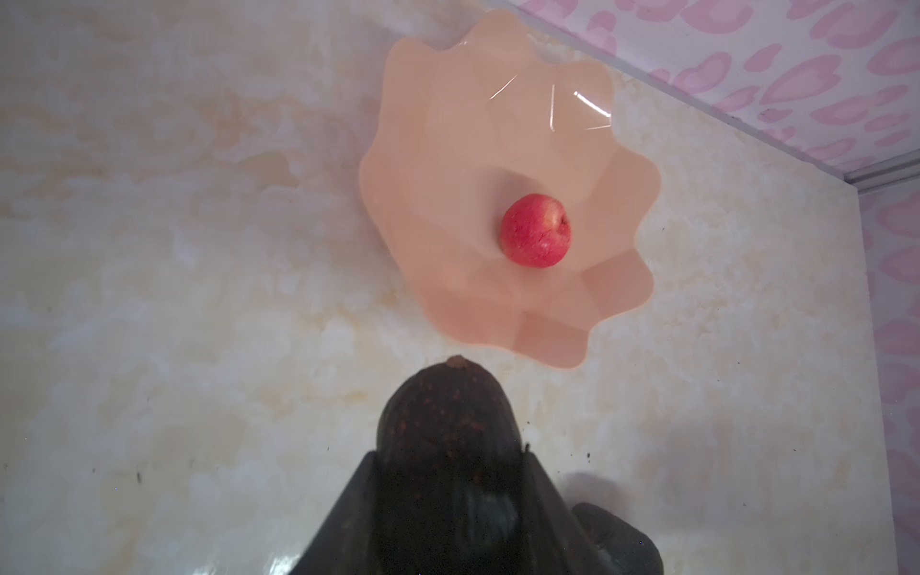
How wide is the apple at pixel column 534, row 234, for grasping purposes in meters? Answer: 0.056m
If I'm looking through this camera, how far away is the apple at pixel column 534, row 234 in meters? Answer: 0.247m
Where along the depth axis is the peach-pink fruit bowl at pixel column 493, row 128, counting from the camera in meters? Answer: 0.287m
